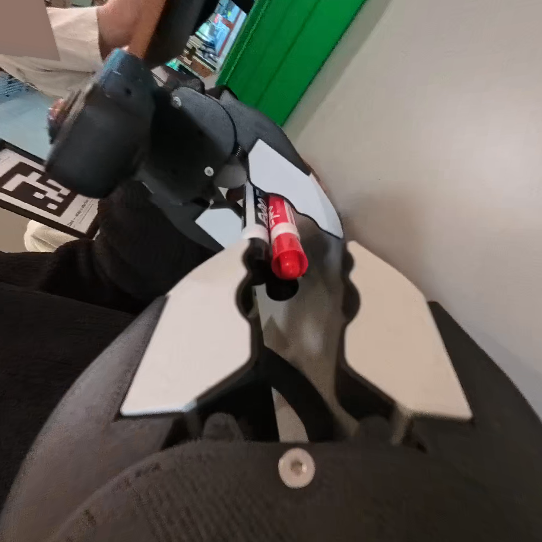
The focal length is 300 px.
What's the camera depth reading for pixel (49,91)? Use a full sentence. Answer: From where the picture was taken, pixel (49,91) is about 980 mm away.
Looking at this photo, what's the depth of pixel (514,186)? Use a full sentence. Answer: Pixel (514,186) appears at a camera distance of 129 mm.
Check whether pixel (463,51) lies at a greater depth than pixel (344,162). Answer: nope
